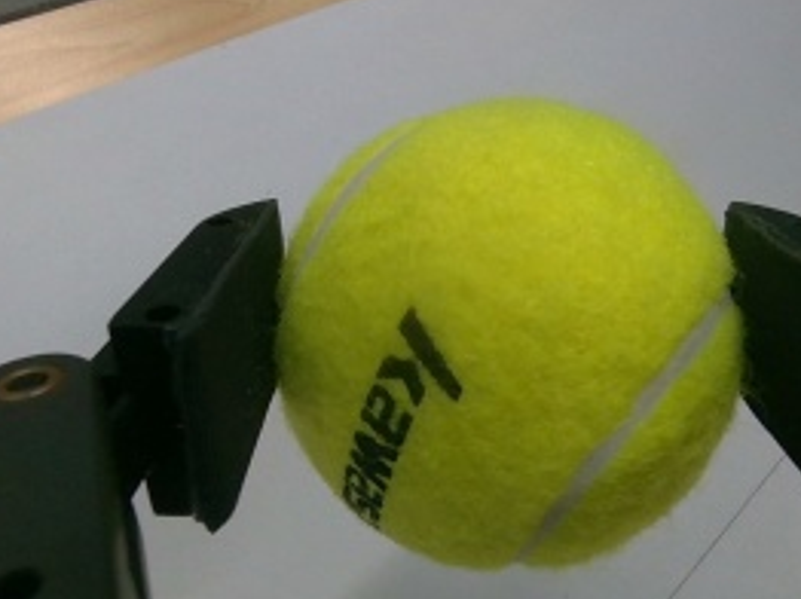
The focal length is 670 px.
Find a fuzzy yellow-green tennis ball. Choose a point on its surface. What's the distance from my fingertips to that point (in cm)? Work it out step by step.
Where the fingertips would meet: pixel (487, 277), depth ~ 10.8 cm
Fuzzy yellow-green tennis ball: pixel (509, 328), depth ~ 6.1 cm
Forward = object depth - fingertip depth = 6.1 - 10.8 = -4.7 cm
Right of the fingertips ~ 0.0 cm
Down from the fingertips ~ 0.7 cm
Total distance = sqrt(forward**2 + right**2 + down**2) = sqrt((-4.7)**2 + 0.0**2 + 0.7**2) = 4.8 cm
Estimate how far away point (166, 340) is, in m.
0.067
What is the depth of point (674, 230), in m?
0.068
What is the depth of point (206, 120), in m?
0.288
